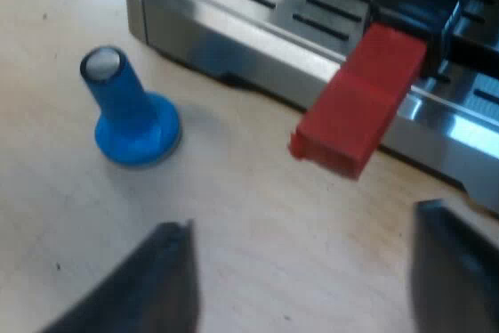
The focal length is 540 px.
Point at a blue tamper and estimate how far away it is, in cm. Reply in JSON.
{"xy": [129, 115], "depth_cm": 30.9}
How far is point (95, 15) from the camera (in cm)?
40.4
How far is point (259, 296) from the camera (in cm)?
29.0
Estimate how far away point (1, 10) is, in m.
0.412
